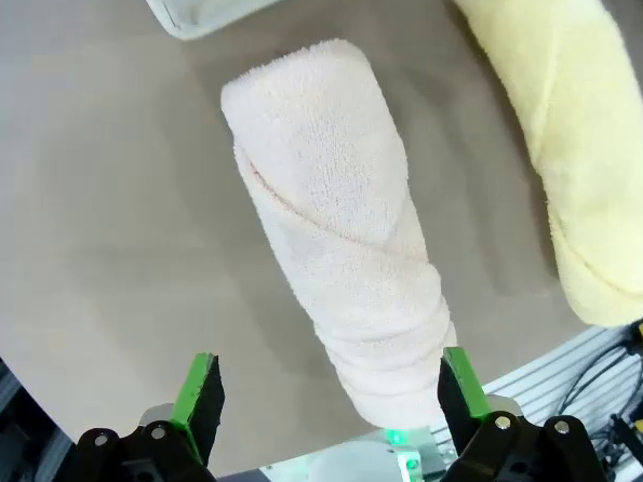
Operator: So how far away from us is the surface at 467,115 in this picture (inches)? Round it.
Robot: 9 in
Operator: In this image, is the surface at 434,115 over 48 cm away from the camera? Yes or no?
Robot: no
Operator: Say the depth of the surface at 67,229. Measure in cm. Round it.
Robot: 23 cm
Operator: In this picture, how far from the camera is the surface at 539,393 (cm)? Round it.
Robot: 48 cm
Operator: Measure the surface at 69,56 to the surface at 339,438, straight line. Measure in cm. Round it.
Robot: 35 cm
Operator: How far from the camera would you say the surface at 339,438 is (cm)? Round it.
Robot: 30 cm
